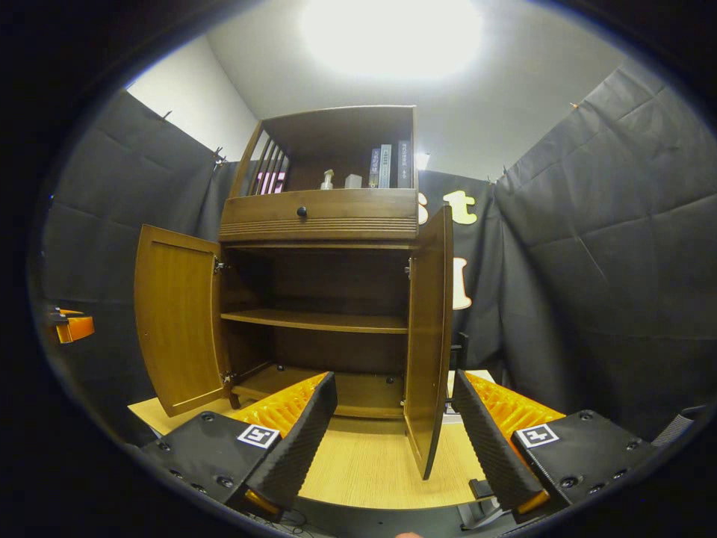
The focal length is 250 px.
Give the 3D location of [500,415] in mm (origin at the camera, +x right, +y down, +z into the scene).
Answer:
(63, 78, 76)

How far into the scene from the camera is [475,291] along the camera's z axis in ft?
3.952

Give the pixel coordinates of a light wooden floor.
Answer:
[364,468]

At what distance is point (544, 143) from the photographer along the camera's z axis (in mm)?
685

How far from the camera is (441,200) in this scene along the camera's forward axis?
1.363 m

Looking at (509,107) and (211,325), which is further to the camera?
(509,107)

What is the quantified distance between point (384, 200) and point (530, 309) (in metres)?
0.872

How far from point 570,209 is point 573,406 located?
84.6 centimetres

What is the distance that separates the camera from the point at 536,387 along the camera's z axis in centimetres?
69.4

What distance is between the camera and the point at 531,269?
893 millimetres

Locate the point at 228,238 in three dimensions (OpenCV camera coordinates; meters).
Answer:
(-0.375, -0.097, 0.607)

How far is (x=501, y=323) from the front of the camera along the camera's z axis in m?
1.085

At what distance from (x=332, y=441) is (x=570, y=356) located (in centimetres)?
87.2

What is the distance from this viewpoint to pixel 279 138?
84.8 centimetres

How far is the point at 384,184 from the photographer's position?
2.345ft

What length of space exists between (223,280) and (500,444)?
72.1 cm

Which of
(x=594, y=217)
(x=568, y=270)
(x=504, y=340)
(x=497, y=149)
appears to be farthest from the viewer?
(x=497, y=149)

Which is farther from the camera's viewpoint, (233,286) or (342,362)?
(342,362)
